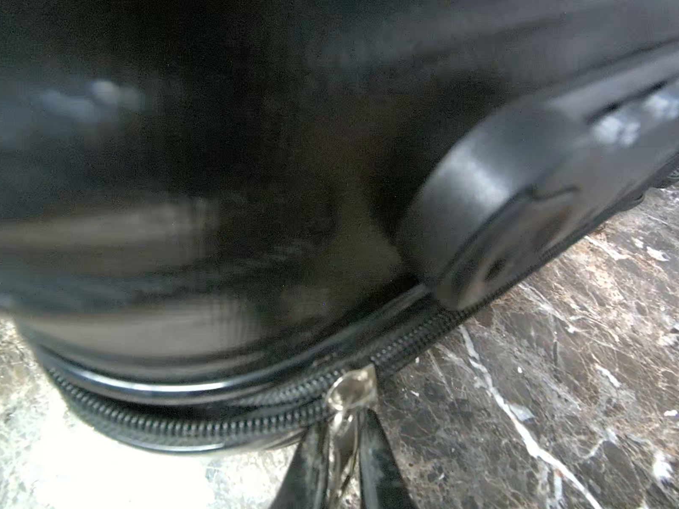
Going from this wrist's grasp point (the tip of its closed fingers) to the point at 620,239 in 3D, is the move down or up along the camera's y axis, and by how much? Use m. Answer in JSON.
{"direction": "up", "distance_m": 0.065}

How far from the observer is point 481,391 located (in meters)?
0.177

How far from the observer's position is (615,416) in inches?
6.80

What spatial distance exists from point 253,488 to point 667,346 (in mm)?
285

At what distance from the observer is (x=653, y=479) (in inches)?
6.13

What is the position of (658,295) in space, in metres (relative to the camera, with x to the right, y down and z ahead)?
(0.250, 0.030, 0.224)

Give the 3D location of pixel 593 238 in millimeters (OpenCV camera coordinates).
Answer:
(225, -13, 254)

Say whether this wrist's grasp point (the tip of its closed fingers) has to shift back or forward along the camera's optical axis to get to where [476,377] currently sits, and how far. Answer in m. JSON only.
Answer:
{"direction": "forward", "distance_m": 0.087}

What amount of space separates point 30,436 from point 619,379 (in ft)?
1.153

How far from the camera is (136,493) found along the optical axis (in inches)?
5.51

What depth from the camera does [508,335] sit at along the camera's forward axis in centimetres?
19.8

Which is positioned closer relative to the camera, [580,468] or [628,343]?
[580,468]

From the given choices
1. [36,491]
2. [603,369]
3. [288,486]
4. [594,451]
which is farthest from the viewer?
[603,369]

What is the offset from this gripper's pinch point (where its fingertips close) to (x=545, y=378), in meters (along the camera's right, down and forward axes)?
(0.133, 0.022, 0.089)

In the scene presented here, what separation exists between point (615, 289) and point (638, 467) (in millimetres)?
119

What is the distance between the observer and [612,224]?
266 mm

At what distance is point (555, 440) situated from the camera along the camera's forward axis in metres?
0.164

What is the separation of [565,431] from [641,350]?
0.089m

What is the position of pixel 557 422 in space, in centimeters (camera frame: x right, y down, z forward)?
(13.0, 9.4, 16.9)

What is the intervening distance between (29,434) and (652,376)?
37.6cm

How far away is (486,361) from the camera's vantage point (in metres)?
0.188

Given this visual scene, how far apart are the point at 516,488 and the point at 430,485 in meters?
0.046

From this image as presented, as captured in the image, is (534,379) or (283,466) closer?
(283,466)

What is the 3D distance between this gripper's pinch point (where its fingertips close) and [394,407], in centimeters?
8.8

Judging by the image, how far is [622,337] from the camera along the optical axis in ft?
0.663

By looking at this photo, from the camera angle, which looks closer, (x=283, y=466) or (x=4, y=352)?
(x=283, y=466)

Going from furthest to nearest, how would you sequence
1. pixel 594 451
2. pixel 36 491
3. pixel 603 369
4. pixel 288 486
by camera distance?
pixel 603 369 → pixel 594 451 → pixel 36 491 → pixel 288 486
